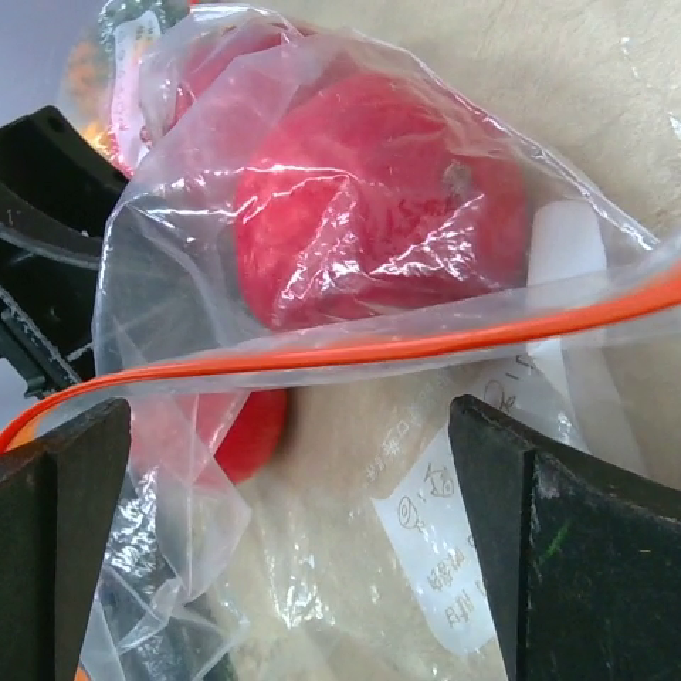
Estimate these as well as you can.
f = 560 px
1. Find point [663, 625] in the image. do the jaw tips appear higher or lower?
higher
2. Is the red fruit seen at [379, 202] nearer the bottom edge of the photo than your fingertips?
no
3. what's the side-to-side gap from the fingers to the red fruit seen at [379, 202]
right: 2.0 cm
